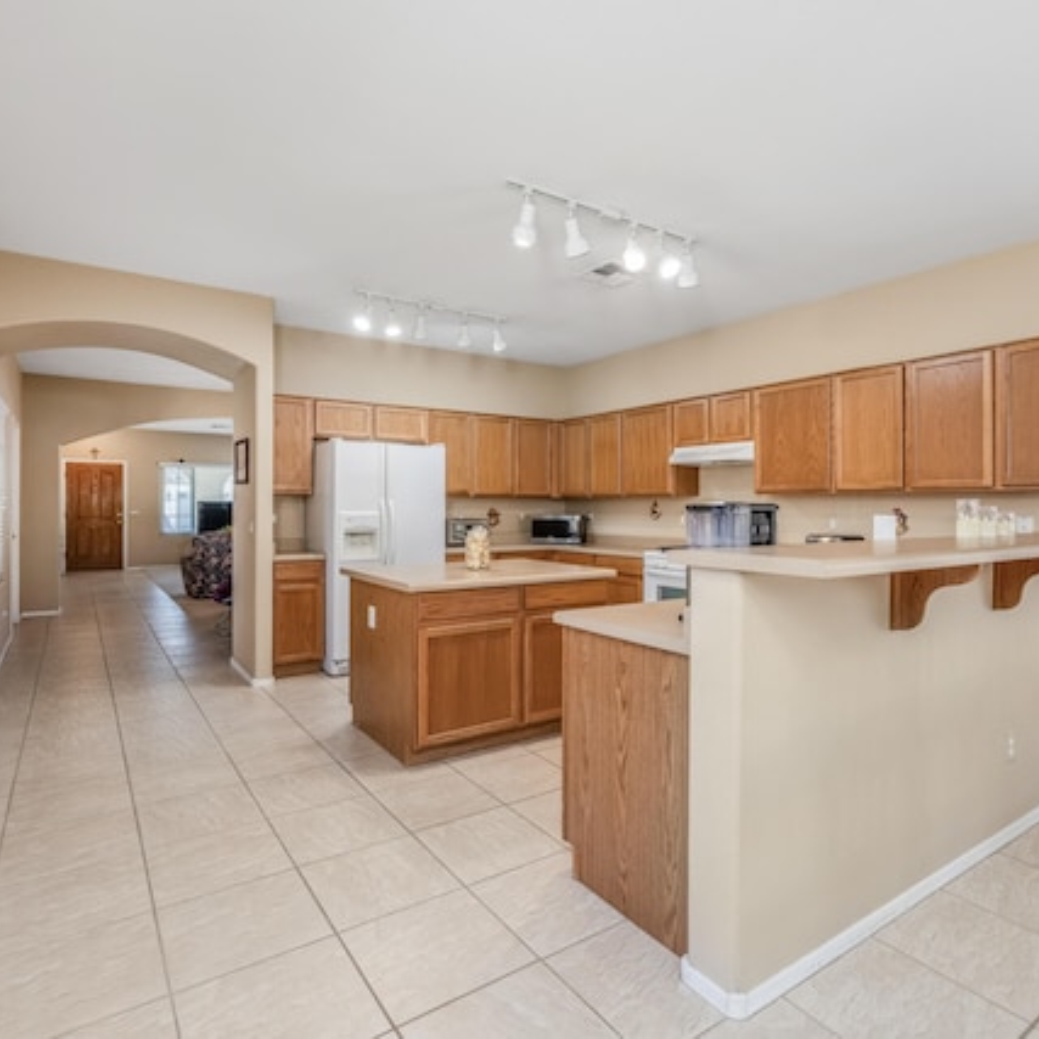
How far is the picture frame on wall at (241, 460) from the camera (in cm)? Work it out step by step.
Edge pixels: (241, 437), (241, 485)
Actual span ≈ 37.2 cm
Span in pixels = 485 − 437 = 48 px
Focal length ≈ 690 px
Distance from the camera = focal length × actual span / span in pixels = 690 × 37.2 / 48 = 534.8 cm
